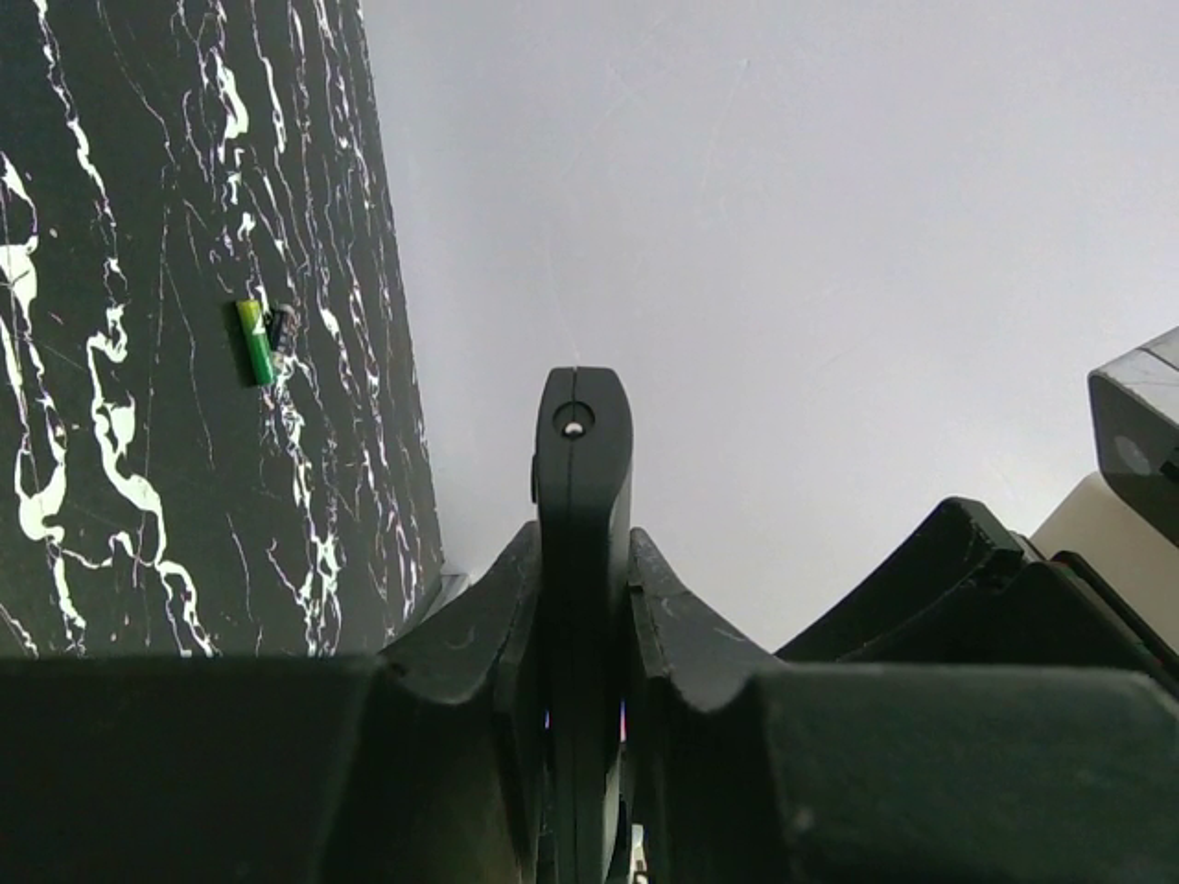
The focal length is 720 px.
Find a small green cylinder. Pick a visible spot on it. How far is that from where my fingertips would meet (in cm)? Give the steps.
Where the fingertips would meet: at (582, 542), depth ~ 14.9 cm
Small green cylinder: at (247, 308), depth ~ 35.2 cm
Ahead = object depth - fingertip depth = 35.2 - 14.9 = 20.3 cm
Right of the fingertips ~ -16.8 cm
Down from the fingertips ~ -8.9 cm
Distance = sqrt(ahead**2 + right**2 + down**2) = sqrt(20.3**2 + (-16.8)**2 + (-8.9)**2) = 27.8 cm
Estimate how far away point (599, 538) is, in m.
0.095
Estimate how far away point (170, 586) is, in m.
0.283
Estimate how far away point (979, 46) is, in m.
0.645
